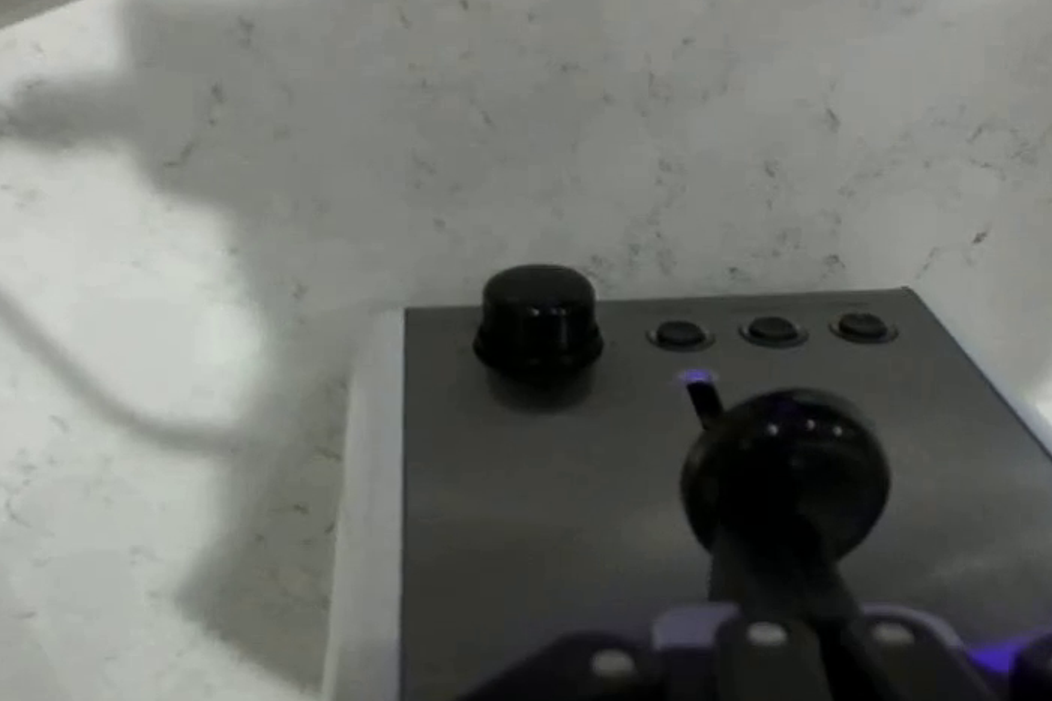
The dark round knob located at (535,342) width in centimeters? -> 2.5 cm
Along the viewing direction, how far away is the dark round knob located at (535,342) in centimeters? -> 23.7 cm
